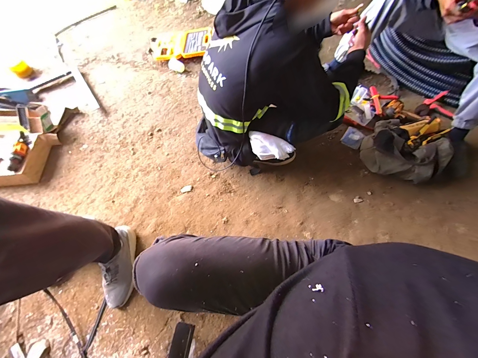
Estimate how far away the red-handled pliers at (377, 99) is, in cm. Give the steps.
Edges: (369, 87), (398, 99)
Physical size parallel to the image plane ≈ 16.5 cm
Apparent size = √((398 − 369)² + (99 − 87)²) = 31 px
Focal length ≈ 220 px
Depth = focal length × physical size / apparent size = 220 × 16.5 / 31 = 117.1 cm
